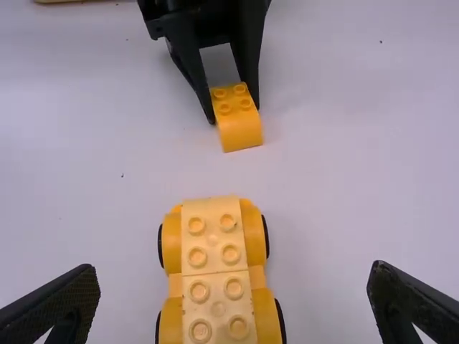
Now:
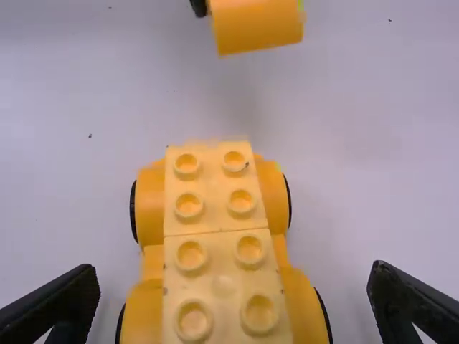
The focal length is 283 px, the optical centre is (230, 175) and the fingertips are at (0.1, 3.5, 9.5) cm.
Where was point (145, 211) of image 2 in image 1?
[169, 249]
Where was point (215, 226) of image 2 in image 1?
[213, 269]
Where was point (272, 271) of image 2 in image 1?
[248, 299]
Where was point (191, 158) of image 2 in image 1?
[198, 220]
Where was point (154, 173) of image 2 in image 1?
[175, 219]
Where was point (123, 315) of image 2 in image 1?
[160, 320]
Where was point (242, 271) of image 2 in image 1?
[229, 300]
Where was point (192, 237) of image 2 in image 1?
[199, 277]
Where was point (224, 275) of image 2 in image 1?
[218, 303]
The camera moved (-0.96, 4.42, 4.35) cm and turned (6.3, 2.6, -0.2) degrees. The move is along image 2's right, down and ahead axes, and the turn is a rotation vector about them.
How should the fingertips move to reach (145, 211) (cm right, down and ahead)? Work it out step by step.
In image 1: (169, 249)
Lens distortion: small
Corrected for the turn = (169, 249) rotated by (-6.3, -2.6, 0.2) degrees = (153, 284)
Shift in y = 284 − 211 = 73 px
Pixels from centre = 284 − 175 = 109 px
Depth = (focal length × move down − pixels from centre × move ahead) ÷ shift = (283 × 4.42 − 109 × 4.35) ÷ 73 = (1250.86 − 474.15) ÷ 73 = 776.71 ÷ 73 = 10.6 cm
Right of the camera = (x − centre x) × depth ÷ focal length = (145 − 230) × 10.6 ÷ 283 = -3.2 cm
Down from the camera = (y − centre y) × depth ÷ focal length = (211 − 175) × 10.6 ÷ 283 = 1.3 cm
From the fingertips = (right, down, depth) − fingertips = (-3.2, 1.3, 10.6) − (0.1, 3.5, 9.5) = (-3.3, -2.2, 1.1) cm
Would closing now pinch that exact spot? no
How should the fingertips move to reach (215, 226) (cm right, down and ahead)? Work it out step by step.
In image 1: (213, 269)
Lens distortion: small
Corrected for the turn = (213, 269) rotated by (-6.3, -2.6, 0.2) degrees = (199, 305)
Shift in y = 305 − 226 = 79 px
Pixels from centre = 305 − 175 = 130 px
Depth = (focal length × move down − pixels from centre × move ahead) ÷ shift = (283 × 4.42 − 130 × 4.35) ÷ 79 = (1250.86 − 565.5) ÷ 79 = 685.36 ÷ 79 = 8.7 cm
Right of the camera = (x − centre x) × depth ÷ focal length = (215 − 230) × 8.7 ÷ 283 = -0.5 cm
Down from the camera = (y − centre y) × depth ÷ focal length = (226 − 175) × 8.7 ÷ 283 = 1.6 cm
From the fingertips = (right, down, depth) − fingertips = (-0.5, 1.6, 8.7) − (0.1, 3.5, 9.5) = (-0.6, -1.9, -0.8) cm
Would closing now pinch that exact spot? no
